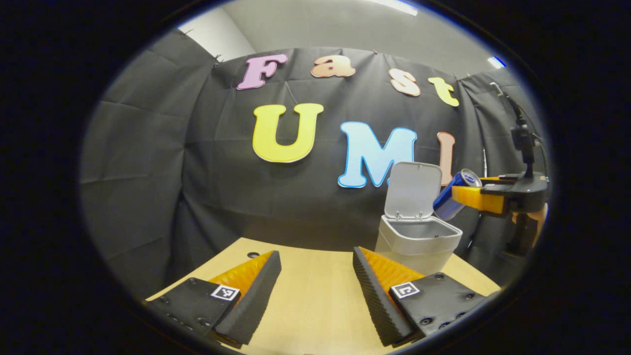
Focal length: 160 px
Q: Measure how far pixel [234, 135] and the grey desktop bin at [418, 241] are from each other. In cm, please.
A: 92.3 centimeters
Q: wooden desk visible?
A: yes
